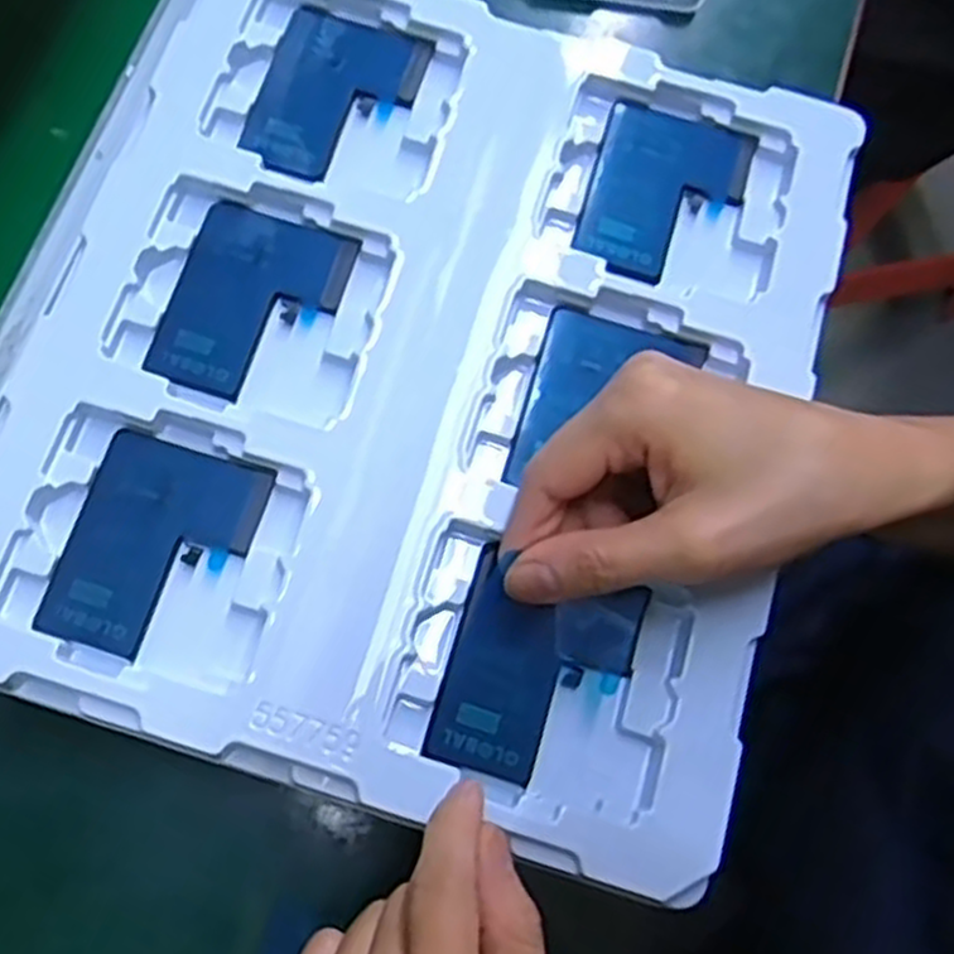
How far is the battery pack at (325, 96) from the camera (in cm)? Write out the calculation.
Edges: (362, 23), (303, 180)
Real span: about 6.9 cm
Span in pixels = sqrt((362 - 303)^2 + (180 - 23)^2) = 168 px
Focal length: about 920 px
Depth = focal length * real span / span in pixels = 920 * 6.9 / 168 = 37.8 cm
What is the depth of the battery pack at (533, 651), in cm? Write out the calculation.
Edges: (495, 548), (431, 760)
Real span: about 7.7 cm
Span in pixels = sqrt((495 - 431)^2 + (760 - 548)^2) = 221 px
Depth = focal length * real span / span in pixels = 920 * 7.7 / 221 = 32.1 cm
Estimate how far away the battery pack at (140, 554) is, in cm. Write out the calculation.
Edges: (193, 451), (114, 655)
Real span: about 7.8 cm
Span in pixels = sqrt((193 - 114)^2 + (655 - 451)^2) = 219 px
Depth = focal length * real span / span in pixels = 920 * 7.8 / 219 = 32.8 cm
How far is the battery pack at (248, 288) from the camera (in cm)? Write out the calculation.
Edges: (286, 220), (215, 397)
Real span: about 7.3 cm
Span in pixels = sqrt((286 - 215)^2 + (397 - 220)^2) = 191 px
Depth = focal length * real span / span in pixels = 920 * 7.3 / 191 = 35.2 cm
